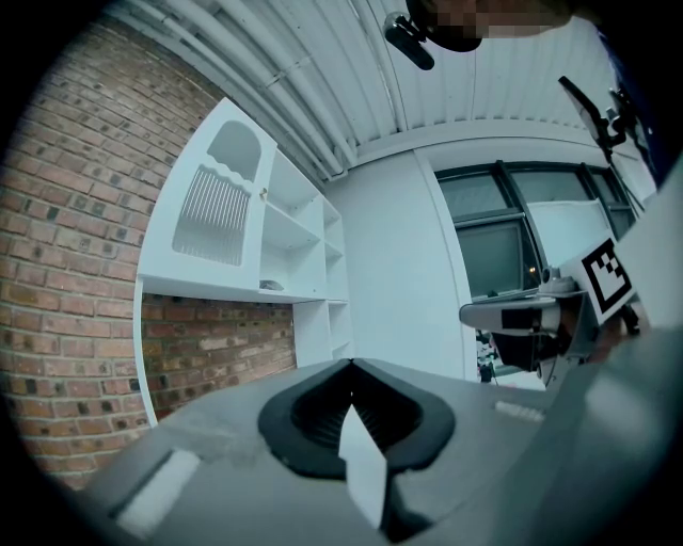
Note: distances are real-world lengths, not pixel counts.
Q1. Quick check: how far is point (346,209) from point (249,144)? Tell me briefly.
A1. Close to 45.2 inches.

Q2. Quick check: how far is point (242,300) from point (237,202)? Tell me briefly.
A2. Close to 14.8 inches.

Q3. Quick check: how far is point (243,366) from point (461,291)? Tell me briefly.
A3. Close to 55.3 inches.

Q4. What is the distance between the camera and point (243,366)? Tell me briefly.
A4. That's 23.5 inches.

